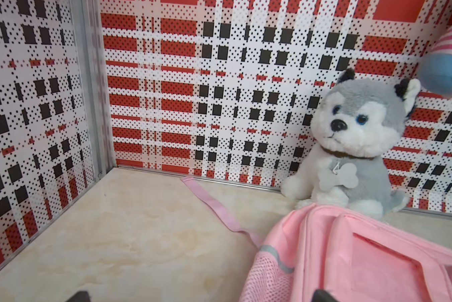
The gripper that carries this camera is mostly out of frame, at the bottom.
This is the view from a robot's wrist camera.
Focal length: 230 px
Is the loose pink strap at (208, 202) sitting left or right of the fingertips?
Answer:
right
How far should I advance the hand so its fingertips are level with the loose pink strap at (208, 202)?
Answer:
30.1cm
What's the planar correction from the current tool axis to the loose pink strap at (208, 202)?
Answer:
right 2.1cm; down 15.2cm
